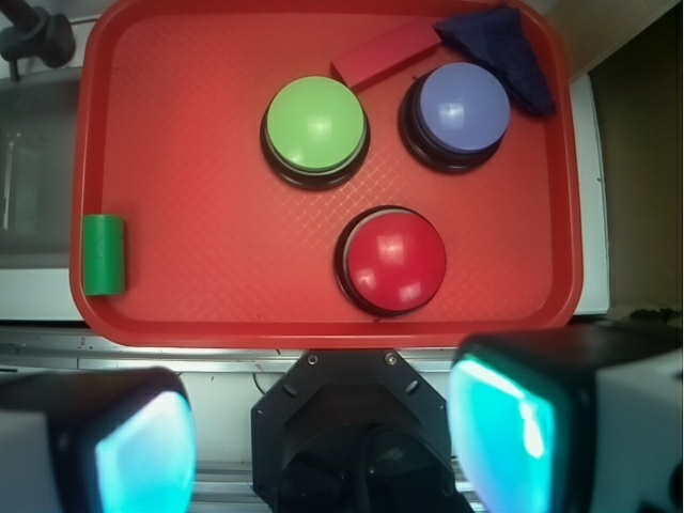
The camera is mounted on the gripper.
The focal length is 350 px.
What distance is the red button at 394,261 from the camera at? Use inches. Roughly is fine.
10 in
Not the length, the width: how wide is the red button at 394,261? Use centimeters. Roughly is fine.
8 cm
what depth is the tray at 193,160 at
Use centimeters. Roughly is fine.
29 cm
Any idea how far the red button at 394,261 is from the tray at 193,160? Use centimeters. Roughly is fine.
18 cm
